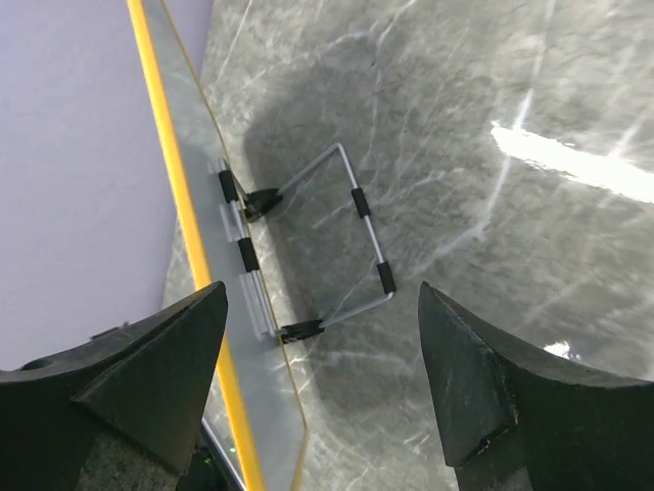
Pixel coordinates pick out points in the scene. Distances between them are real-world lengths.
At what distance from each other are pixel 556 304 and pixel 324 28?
1.047 feet

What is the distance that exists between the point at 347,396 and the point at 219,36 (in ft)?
1.557

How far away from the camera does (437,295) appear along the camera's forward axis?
0.128 meters

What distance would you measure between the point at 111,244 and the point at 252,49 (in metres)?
0.382

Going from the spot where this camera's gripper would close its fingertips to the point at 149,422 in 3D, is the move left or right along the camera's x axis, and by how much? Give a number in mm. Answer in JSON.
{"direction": "left", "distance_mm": 37}

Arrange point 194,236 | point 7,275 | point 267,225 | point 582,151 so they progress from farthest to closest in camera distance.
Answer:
point 7,275 → point 267,225 → point 582,151 → point 194,236

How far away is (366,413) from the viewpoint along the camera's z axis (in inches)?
14.58

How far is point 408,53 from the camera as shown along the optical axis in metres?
0.320

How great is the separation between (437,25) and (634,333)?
24.6 cm

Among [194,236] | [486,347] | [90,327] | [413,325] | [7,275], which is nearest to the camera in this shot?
[486,347]

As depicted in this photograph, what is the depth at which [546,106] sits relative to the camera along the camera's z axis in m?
0.250

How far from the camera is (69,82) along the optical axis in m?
0.503

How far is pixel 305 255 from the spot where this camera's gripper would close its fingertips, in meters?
0.275

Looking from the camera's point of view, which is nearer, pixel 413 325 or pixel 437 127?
pixel 437 127

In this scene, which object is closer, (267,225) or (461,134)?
(461,134)

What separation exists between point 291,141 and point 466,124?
202 millimetres

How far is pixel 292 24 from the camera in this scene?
420mm

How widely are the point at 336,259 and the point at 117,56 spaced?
1.344 feet

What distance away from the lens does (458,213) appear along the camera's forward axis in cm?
29.6

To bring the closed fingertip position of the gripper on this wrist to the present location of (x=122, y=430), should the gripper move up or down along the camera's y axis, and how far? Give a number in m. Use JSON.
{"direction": "down", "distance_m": 0.019}

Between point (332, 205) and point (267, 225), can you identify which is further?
point (267, 225)

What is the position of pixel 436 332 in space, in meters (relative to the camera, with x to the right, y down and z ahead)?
(0.030, 0.027, 0.120)

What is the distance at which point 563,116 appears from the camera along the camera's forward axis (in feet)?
0.796

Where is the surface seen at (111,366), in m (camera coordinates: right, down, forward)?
(-0.043, 0.024, 0.077)

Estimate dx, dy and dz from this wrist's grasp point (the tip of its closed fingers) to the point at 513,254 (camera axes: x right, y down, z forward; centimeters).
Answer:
(12.5, -1.1, 11.9)

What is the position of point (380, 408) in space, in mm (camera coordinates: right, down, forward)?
(40, 147, 357)

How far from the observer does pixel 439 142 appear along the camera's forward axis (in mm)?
304
